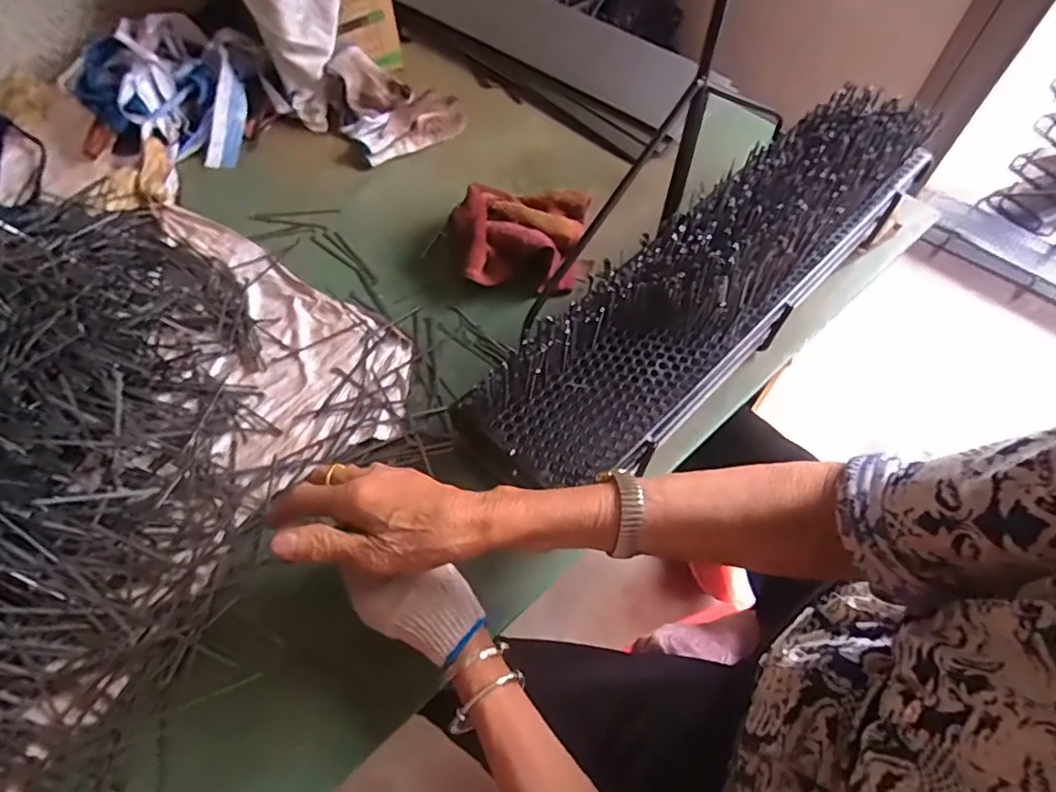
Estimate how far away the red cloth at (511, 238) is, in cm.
67.3
